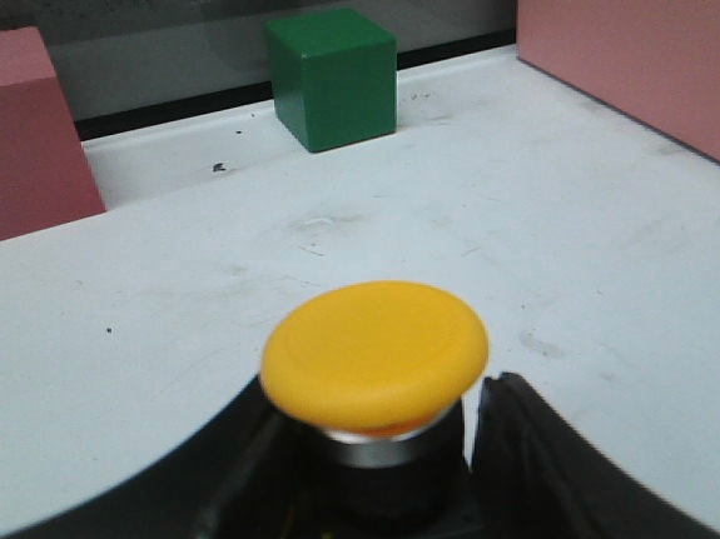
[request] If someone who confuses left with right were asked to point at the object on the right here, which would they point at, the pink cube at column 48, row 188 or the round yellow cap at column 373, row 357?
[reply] the pink cube
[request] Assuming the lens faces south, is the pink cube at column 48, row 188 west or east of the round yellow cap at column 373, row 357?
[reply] east
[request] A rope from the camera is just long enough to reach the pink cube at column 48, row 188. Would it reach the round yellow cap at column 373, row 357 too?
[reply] yes
